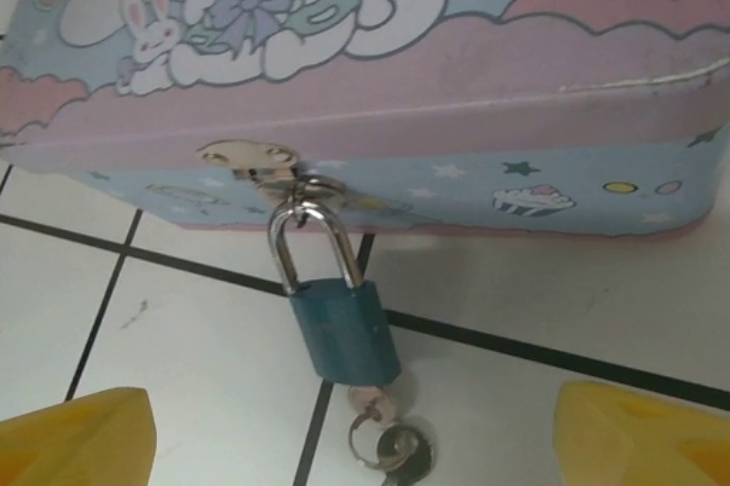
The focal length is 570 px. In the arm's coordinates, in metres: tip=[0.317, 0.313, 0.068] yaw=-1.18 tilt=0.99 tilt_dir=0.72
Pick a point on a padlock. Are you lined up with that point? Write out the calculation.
Padlock: pixel (341, 327)
Where the gripper would land if lowered vertically: (455, 433)
Error right in the image ≈ -0.017 m
Error up in the image ≈ 0.023 m
Image right, in the arm's axes = (cos(yaw), sin(yaw)) = (cos(-1.18), sin(-1.18)) = (0.381, -0.925)
Image up, in the arm's axes = (-sin(yaw), cos(yaw)) = (0.925, 0.381)
Move = error right × image right + error up × image up = -0.017 × (0.381, -0.925) + 0.023 × (0.925, 0.381) = (0.015, 0.024) m
Target = tip + move = (0.317, 0.313) + (0.015, 0.024) = (0.332, 0.337) m
Distance to move = √(0.015² + 0.024²) = 0.028 m
Lined up (within 0.02 m)? 0.028 ≥ 0.02, so no
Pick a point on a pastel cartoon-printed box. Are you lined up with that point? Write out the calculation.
Pastel cartoon-printed box: pixel (484, 46)
Where the gripper would land if lowered vertically: (455, 433)
Error right in the image ≈ 0.034 m
Error up in the image ≈ 0.048 m
Image right, in the arm's axes = (cos(yaw), sin(yaw)) = (cos(-1.18), sin(-1.18)) = (0.381, -0.925)
Image up, in the arm's axes = (-sin(yaw), cos(yaw)) = (0.925, 0.381)
Move = error right × image right + error up × image up = 0.034 × (0.381, -0.925) + 0.048 × (0.925, 0.381) = (0.057, -0.013) m
Target = tip + move = (0.317, 0.313) + (0.057, -0.013) = (0.374, 0.300) m
Distance to move = √(0.057² + (-0.013)²) = 0.058 m
Lined up (within 0.02 m)? 0.058 ≥ 0.02, so no
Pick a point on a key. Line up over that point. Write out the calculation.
Key: pixel (398, 449)
Where the gripper would land if lowered vertically: (455, 433)
Error right in the image ≈ -0.014 m
Error up in the image ≈ -0.003 m
Image right, in the arm's axes = (cos(yaw), sin(yaw)) = (cos(-1.18), sin(-1.18)) = (0.381, -0.925)
Image up, in the arm's axes = (-sin(yaw), cos(yaw)) = (0.925, 0.381)
Move = error right × image right + error up × image up = -0.014 × (0.381, -0.925) + (-0.003) × (0.925, 0.381) = (-0.008, 0.012) m
Target = tip + move = (0.317, 0.313) + (-0.008, 0.012) = (0.309, 0.325) m
Distance to move = √((-0.008)² + 0.012²) = 0.014 m
Lined up before the move (within 0.02 m)? 0.014 < 0.02, so yes
